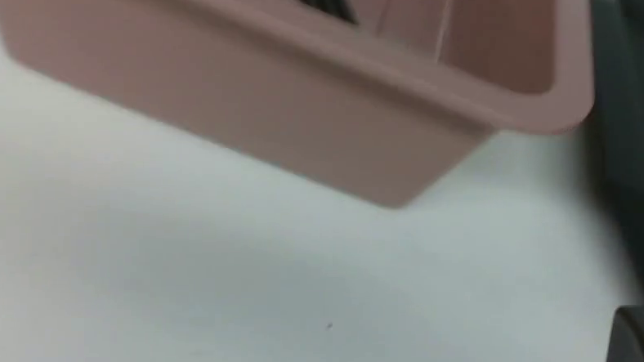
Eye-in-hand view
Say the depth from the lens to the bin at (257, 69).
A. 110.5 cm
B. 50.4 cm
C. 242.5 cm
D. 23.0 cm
D. 23.0 cm

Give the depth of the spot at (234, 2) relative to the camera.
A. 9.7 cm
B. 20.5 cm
B. 20.5 cm

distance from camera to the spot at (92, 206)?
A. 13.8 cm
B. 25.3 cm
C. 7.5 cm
B. 25.3 cm

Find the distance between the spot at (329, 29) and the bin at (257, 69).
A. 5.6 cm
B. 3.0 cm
B. 3.0 cm

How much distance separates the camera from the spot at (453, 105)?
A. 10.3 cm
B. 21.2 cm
B. 21.2 cm

